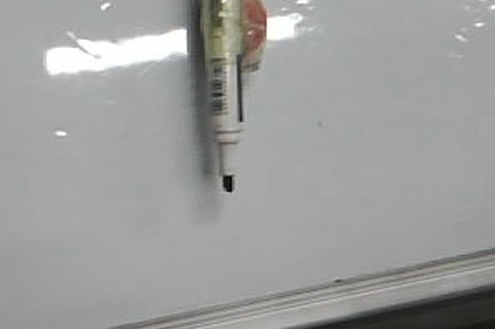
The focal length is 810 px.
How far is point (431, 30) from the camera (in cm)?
37.9
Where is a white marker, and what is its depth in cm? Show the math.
Location: (222, 15)
Edges: (201, 23), (240, 22)
Size in pixels = √((240 − 201)² + (23 − 22)²) = 39 px
True size ≈ 1.6 cm
Distance = focal length × true size / size in pixels = 810 × 1.6 / 39 = 33.2 cm
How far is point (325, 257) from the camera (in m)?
0.382
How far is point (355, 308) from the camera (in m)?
0.384
